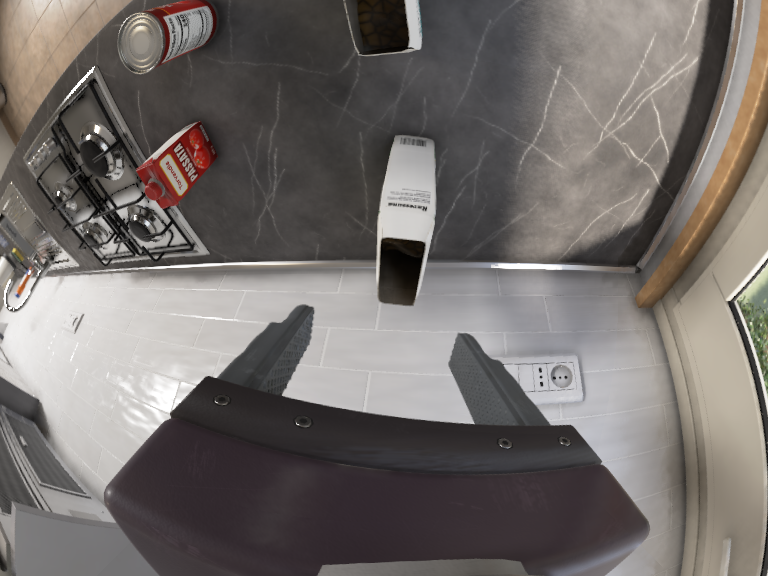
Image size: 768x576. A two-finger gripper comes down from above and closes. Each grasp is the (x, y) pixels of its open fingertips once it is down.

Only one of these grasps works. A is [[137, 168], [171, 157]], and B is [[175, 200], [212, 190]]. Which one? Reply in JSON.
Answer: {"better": "A", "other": "finger_hits_object"}

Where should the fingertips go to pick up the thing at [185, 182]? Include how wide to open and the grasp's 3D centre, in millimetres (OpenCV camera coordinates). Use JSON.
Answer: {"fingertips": [[146, 156], [181, 202]], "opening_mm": 90, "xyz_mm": [-307, -151, 318]}

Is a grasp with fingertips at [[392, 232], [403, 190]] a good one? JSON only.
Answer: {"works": true}

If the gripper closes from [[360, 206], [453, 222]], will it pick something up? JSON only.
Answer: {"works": true}

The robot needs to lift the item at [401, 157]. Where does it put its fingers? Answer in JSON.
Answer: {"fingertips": [[360, 211], [455, 217]]}

